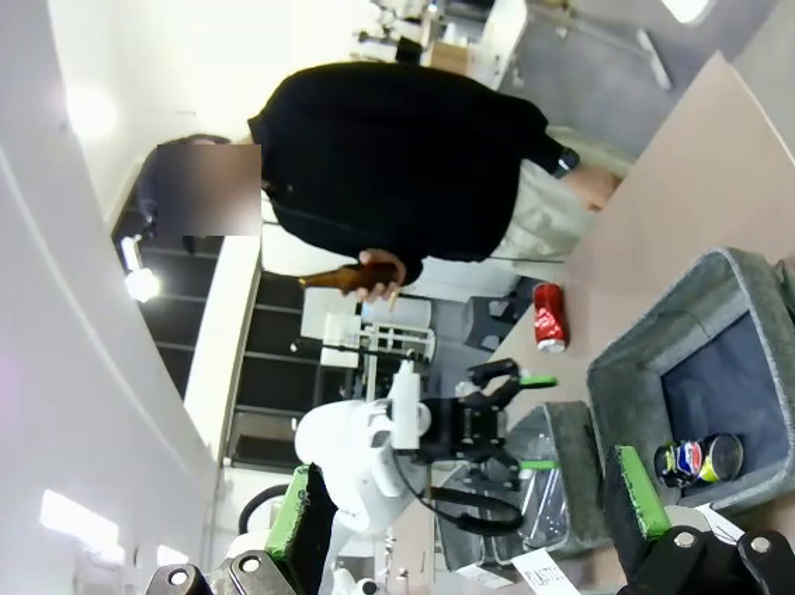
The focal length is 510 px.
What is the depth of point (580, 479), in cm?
69.6
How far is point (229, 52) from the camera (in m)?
3.496
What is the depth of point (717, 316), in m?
0.510
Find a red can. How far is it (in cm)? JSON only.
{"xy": [548, 316], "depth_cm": 92.1}
